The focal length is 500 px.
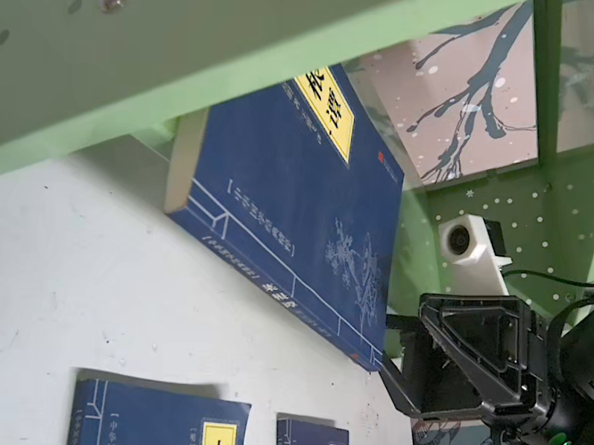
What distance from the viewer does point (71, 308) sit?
276 mm

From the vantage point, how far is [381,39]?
12.7 cm

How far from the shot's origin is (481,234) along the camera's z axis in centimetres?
36.3

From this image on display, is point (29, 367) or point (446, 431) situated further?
point (446, 431)

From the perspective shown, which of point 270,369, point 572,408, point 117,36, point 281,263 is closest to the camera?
point 117,36

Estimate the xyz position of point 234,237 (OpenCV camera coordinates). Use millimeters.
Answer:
(-23, 6, 208)

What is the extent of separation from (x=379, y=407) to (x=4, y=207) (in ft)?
1.826

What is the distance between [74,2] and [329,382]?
45.3cm

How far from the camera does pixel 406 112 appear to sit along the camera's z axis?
2.642 feet

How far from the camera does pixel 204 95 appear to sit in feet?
0.483

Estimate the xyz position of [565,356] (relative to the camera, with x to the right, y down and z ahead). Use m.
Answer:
(0.201, 0.094, 0.344)

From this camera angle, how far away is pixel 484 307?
303 millimetres

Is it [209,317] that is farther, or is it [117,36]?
[209,317]

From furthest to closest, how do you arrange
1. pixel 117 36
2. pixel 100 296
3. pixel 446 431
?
pixel 446 431
pixel 100 296
pixel 117 36

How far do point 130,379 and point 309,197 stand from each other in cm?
14.2

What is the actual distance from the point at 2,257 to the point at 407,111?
0.661 m

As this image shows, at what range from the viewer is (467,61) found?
27.92 inches

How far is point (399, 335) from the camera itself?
1.161 feet

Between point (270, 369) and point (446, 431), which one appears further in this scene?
point (446, 431)

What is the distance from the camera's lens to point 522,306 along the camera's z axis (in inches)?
12.30

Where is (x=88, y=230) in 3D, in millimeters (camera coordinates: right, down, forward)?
(-111, 5, 298)

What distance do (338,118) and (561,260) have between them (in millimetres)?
362

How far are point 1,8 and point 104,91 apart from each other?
0.208 ft
